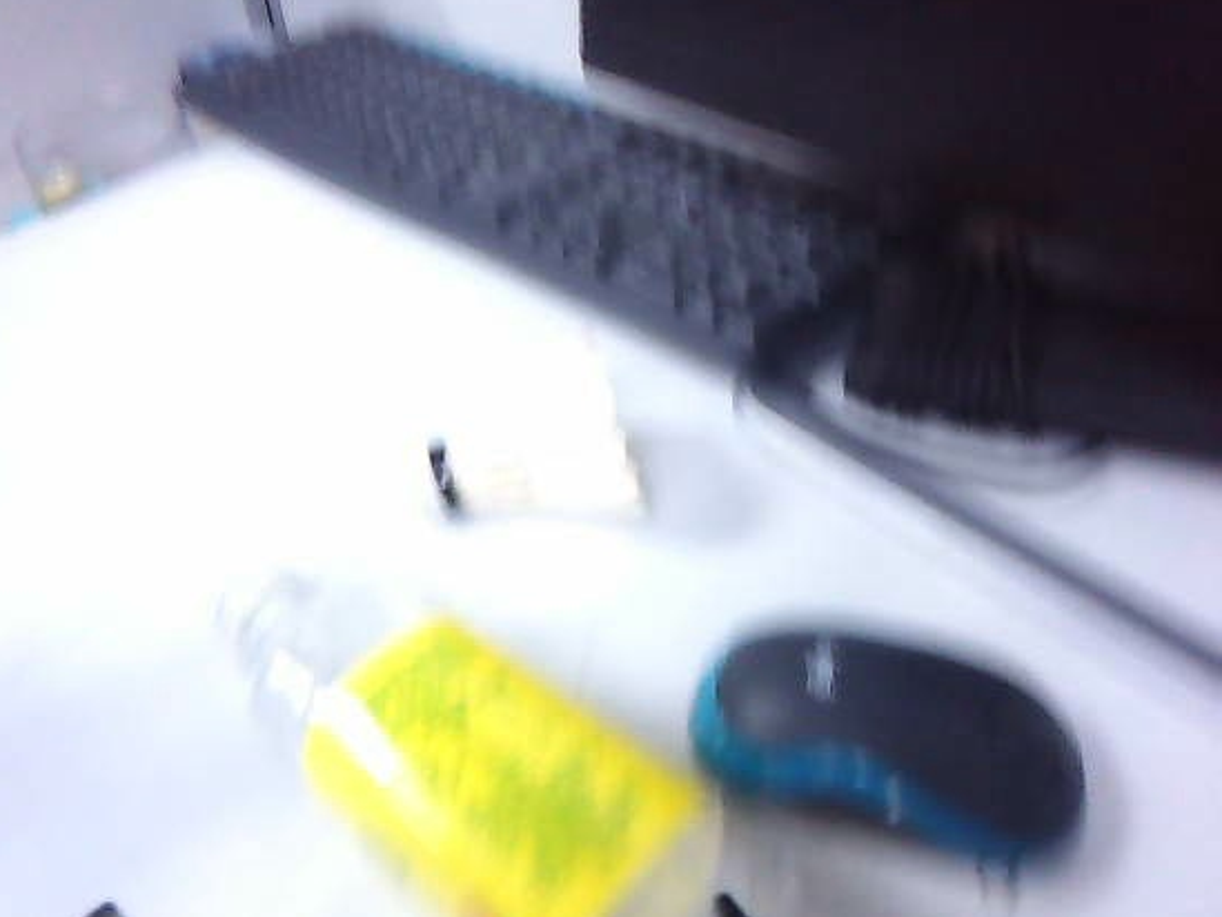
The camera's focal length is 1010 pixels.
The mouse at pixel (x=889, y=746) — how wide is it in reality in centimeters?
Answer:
4.8 cm
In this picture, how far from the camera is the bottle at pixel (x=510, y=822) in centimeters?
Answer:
21.4 cm
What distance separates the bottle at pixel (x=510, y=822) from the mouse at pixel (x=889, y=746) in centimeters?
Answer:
9.6 cm
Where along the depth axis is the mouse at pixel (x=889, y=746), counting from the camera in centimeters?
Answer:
24.4 cm
